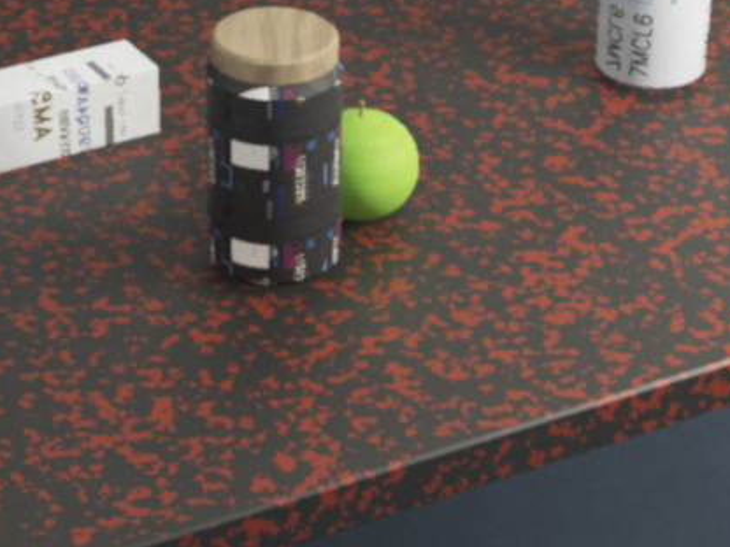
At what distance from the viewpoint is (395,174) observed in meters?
1.437

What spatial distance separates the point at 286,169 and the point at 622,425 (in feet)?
0.702

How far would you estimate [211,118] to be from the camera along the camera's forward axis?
1371 millimetres

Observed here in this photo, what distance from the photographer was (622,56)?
1.595m

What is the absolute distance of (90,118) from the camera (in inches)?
59.77

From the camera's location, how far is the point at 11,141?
1497 mm

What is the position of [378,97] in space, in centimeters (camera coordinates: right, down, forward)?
(0.8, -10.5, 159.2)

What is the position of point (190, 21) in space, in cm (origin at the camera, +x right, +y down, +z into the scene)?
(-10.8, -15.7, 167.3)

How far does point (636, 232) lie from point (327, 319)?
19.3 centimetres

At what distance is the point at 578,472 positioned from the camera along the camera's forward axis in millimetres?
2420

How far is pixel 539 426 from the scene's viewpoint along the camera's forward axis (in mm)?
1306

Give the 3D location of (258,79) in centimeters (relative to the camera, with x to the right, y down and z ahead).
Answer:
(-5.3, -9.7, 134.1)

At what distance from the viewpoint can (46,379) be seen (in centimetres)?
132.7

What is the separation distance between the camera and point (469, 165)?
1.522 metres
